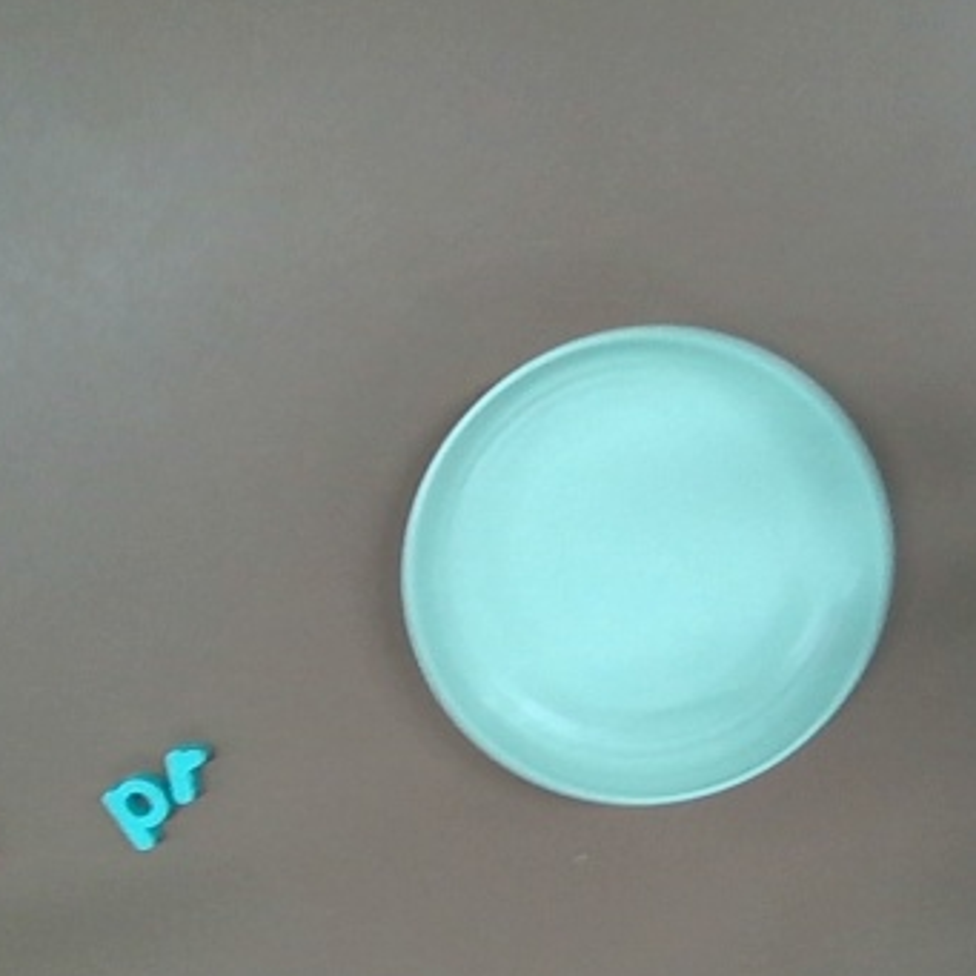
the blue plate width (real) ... 19.8 cm
